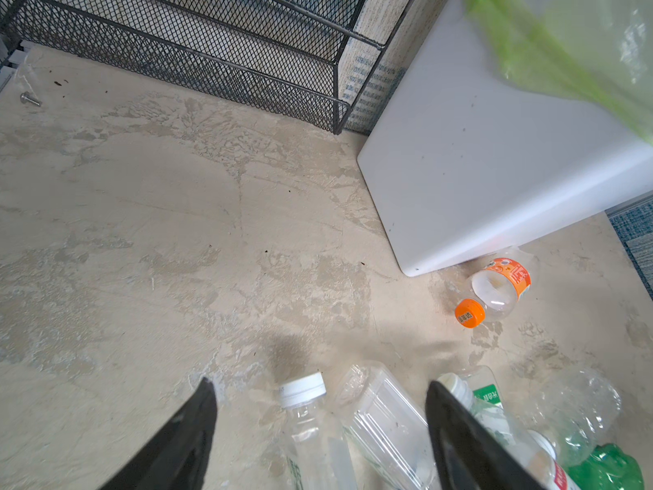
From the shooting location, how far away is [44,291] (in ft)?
0.764

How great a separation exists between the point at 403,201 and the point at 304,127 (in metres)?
0.192

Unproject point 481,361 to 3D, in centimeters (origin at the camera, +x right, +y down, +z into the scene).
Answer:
(20.4, 14.3, 37.0)

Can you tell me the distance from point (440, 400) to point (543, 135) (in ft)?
0.699

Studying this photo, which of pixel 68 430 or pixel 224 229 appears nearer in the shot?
pixel 68 430

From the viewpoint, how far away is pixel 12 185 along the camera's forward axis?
0.254 meters

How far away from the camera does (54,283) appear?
0.779ft

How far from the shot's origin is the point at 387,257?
0.381 m

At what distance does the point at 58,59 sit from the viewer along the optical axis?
1.052ft

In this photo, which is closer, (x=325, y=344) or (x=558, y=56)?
(x=558, y=56)

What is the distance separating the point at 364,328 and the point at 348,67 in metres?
0.345

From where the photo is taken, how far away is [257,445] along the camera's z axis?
24.7 centimetres

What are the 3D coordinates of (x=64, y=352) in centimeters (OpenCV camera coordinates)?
(-21.6, 8.3, 22.3)

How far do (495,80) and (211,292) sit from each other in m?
0.318

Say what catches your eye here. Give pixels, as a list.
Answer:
- clear white-capped bottle (305,424)

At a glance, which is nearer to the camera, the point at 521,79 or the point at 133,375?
the point at 521,79

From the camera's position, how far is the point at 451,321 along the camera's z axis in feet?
1.242

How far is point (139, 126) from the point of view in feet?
1.063
